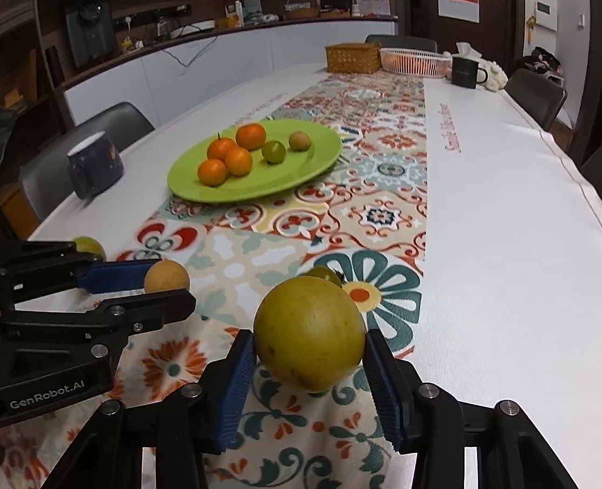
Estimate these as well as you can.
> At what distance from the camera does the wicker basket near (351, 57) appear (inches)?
31 in
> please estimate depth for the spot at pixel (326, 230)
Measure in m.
0.25 m
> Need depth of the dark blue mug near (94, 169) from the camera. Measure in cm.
36 cm
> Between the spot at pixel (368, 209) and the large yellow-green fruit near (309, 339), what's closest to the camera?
the large yellow-green fruit near (309, 339)
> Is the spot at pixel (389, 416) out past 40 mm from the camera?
yes
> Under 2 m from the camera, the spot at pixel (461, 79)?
yes
